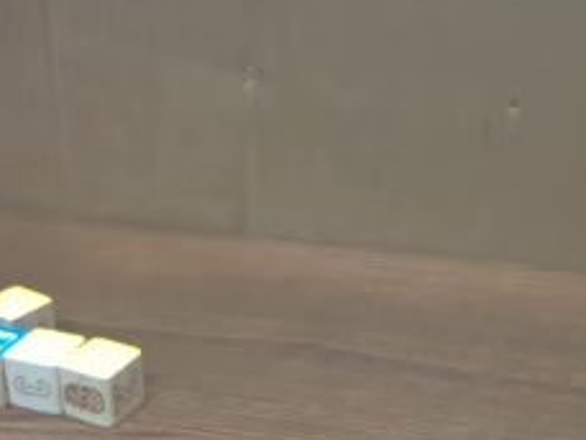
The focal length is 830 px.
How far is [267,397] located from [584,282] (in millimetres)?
273

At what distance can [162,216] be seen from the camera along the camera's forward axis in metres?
0.67

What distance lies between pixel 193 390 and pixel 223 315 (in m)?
0.09

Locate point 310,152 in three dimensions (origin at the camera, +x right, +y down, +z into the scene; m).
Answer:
(0.015, -0.049, 0.617)

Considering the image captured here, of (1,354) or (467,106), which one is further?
(467,106)

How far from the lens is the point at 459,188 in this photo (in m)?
0.60

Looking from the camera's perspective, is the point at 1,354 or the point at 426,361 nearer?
the point at 1,354

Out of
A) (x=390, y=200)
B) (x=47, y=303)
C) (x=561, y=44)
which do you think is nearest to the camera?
(x=47, y=303)

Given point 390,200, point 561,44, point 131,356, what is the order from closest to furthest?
point 131,356 < point 561,44 < point 390,200

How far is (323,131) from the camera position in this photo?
0.61 m

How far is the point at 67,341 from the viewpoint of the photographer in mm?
442

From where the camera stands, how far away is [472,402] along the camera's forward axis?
44.7cm

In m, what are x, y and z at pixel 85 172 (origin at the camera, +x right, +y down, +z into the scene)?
(-0.156, -0.035, 0.667)

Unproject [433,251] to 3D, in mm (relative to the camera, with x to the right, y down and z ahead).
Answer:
(108, 25, 624)

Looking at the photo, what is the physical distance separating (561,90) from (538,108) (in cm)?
2.0

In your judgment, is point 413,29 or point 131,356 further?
point 413,29

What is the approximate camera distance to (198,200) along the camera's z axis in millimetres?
653

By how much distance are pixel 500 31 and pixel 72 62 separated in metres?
0.31

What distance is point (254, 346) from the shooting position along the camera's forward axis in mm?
502

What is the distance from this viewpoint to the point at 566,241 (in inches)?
23.50

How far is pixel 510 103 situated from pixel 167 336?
0.28m

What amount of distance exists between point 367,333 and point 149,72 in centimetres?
25.4

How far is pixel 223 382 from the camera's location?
0.46 metres
